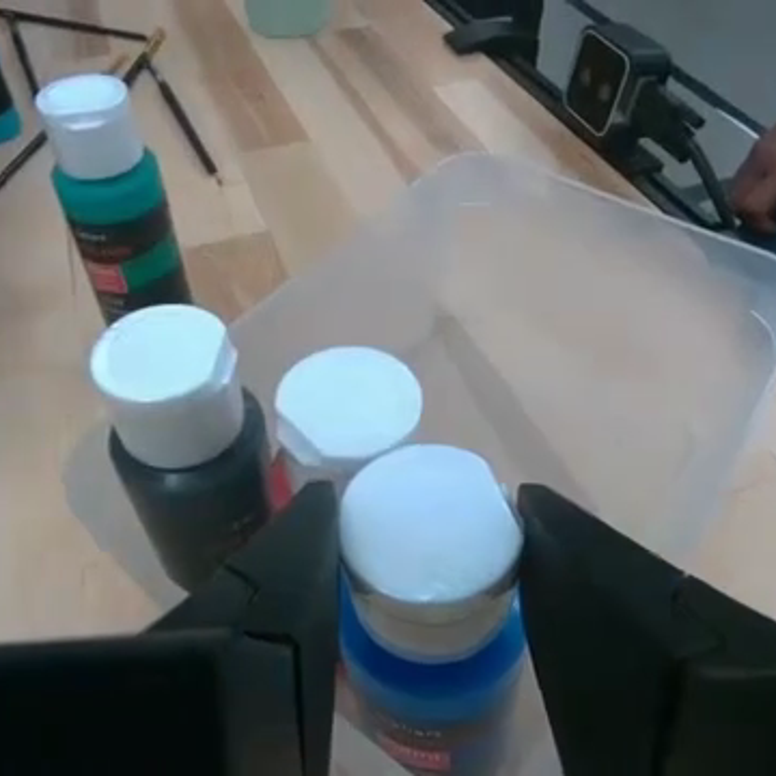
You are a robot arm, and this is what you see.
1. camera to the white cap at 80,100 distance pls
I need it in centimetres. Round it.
Around 20 centimetres.
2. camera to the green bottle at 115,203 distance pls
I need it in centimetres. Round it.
Around 22 centimetres.
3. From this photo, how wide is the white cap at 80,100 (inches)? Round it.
About 1 inch.
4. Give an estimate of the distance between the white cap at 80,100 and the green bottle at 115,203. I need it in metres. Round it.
Looks like 0.03 metres.
